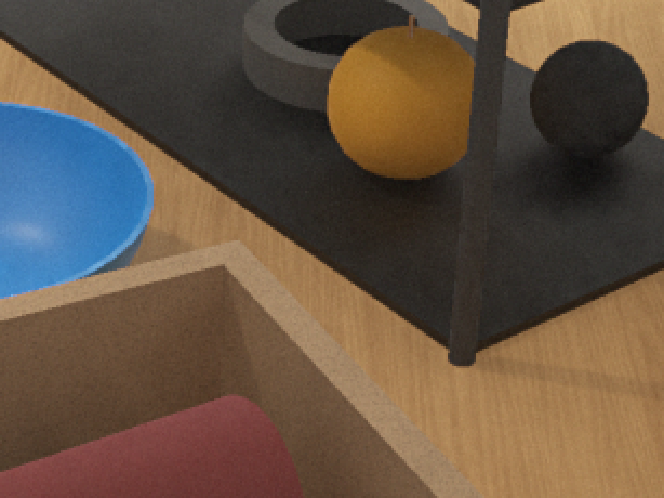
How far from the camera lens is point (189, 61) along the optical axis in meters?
1.03

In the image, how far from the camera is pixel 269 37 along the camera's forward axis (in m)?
1.01

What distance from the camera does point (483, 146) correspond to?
2.490 feet

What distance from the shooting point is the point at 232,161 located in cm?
94.5

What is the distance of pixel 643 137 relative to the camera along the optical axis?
3.219ft

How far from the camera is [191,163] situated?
943 mm
